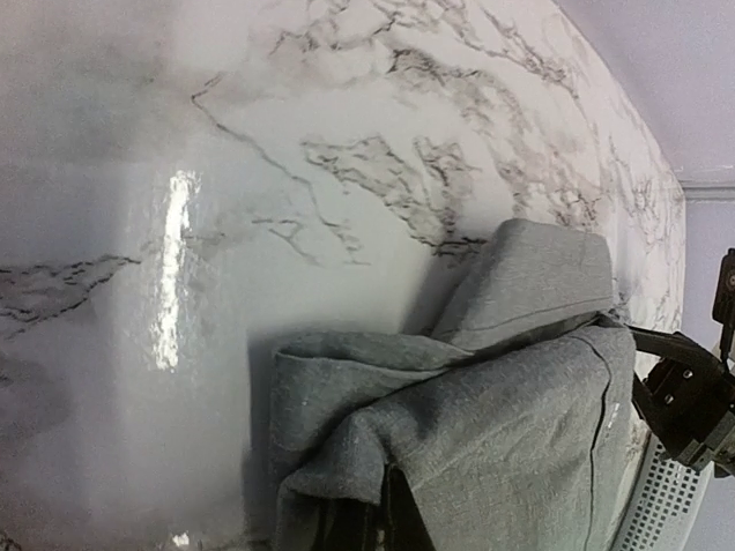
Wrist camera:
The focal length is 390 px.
Query: Find the depth of the spot at pixel (101, 296). Tell me briefly.
Result: Somewhere near 71 millimeters.
Query: Please tell me the depth of the spot at pixel (368, 384) as seen from the camera. Answer in a sentence.
Result: It's 101 millimeters away.
Query: How far would I have to move to get from the spot at pixel (368, 384) to the spot at pixel (362, 225) in a straight line? Tell me briefly.
Result: Somewhere around 45 millimeters.
Query: In this photo, does the spot at pixel (362, 225) lie less than 210 millimeters from the point the shot was taken from? (yes/no)
Result: yes
Query: what is distance of the spot at pixel (283, 467) to the camera
Tell me briefly.
Result: Estimated at 93 millimeters.
Query: How far do you reckon the spot at pixel (252, 326) is from the spot at pixel (620, 229)? Tell me briefly.
Result: Straight line: 279 millimeters.
Query: From the camera's point of view, which is nearer: the spot at pixel (620, 229) or the spot at pixel (218, 208)? Tell me briefly.
Result: Looks like the spot at pixel (218, 208).
Query: Quick check: how far is the spot at pixel (218, 208) from the spot at pixel (101, 296)? Tell me briefly.
Result: About 34 millimeters, straight-line.
